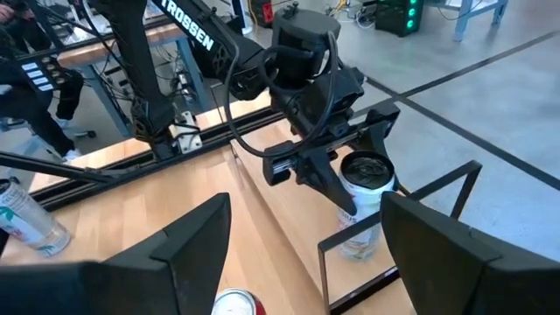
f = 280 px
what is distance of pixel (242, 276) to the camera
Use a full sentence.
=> In camera coordinates, pixel (242, 276) has a depth of 44.2 centimetres.
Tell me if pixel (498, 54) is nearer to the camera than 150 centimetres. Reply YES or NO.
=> NO.
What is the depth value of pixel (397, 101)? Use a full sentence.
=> Along the camera's viewing axis, pixel (397, 101) is 227.5 centimetres out.
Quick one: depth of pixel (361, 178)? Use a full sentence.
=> Pixel (361, 178) sits 29.0 centimetres from the camera.
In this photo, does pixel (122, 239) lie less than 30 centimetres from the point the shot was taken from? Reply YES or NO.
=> NO.
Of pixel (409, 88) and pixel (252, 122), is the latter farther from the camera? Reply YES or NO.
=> NO.
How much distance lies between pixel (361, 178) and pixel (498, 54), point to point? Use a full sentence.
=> A string stretched from pixel (361, 178) to pixel (498, 54) would measure 313.5 centimetres.
